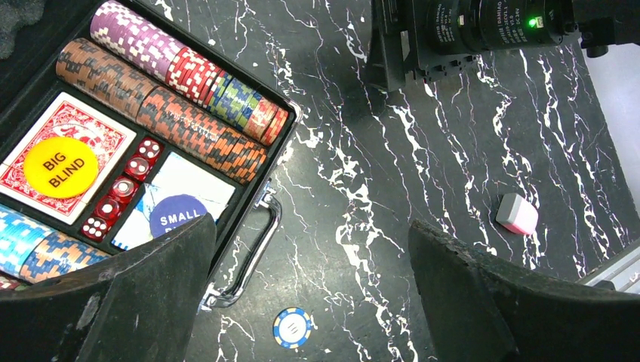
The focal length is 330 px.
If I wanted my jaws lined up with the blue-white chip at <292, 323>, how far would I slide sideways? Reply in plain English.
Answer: 2.0 cm left to line up with the blue-white chip at <292, 323>.
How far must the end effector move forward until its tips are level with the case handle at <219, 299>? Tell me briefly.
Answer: 2.4 cm from the fingertips.
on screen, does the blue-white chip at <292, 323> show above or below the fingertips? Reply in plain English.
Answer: The blue-white chip at <292, 323> appears below the fingertips in the frame.
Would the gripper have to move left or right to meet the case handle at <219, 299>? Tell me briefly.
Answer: From what I can see, left.
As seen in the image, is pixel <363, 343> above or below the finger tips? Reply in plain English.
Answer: Pixel <363, 343> appears below the finger tips in the image.
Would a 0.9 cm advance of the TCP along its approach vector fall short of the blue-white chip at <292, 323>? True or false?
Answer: true
